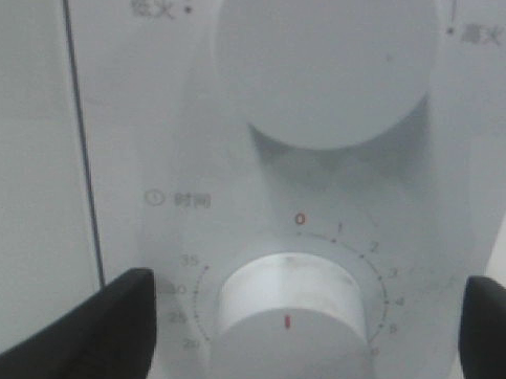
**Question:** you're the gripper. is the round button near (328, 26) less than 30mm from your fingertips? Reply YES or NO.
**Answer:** NO

